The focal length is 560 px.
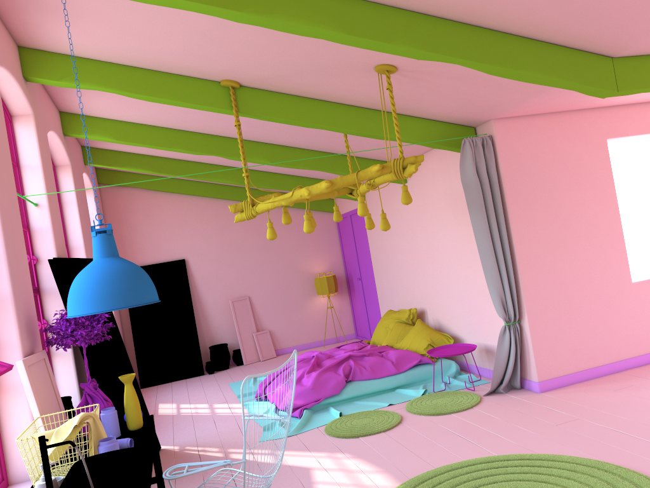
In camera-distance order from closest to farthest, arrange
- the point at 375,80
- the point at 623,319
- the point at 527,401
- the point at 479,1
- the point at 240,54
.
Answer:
the point at 479,1, the point at 240,54, the point at 375,80, the point at 527,401, the point at 623,319

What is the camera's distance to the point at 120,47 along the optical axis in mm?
4932

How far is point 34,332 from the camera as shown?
398 cm

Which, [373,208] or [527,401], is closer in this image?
[527,401]

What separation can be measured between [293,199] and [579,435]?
3.13 metres

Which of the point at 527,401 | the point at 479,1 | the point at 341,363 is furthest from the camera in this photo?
the point at 341,363

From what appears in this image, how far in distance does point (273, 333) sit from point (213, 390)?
253cm

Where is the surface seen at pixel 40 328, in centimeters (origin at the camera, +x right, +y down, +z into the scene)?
(-252, 69, 499)

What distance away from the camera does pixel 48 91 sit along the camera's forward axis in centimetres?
626

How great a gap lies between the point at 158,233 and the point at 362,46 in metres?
7.79

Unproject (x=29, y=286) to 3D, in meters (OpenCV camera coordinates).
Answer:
(-2.13, 0.26, 4.05)

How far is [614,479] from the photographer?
3.66m

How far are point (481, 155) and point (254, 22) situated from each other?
315 cm

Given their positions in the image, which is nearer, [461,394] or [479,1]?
[479,1]

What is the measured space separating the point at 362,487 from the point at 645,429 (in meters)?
2.31

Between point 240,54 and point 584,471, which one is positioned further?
point 240,54

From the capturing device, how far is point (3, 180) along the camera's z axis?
12.5 feet

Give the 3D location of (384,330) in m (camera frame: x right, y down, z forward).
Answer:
(0.90, 1.20, 8.49)

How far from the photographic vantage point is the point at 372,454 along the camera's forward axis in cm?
499

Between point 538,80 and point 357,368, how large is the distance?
410cm

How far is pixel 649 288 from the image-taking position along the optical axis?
6388 millimetres

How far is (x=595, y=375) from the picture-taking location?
20.0 feet

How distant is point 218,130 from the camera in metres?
7.27
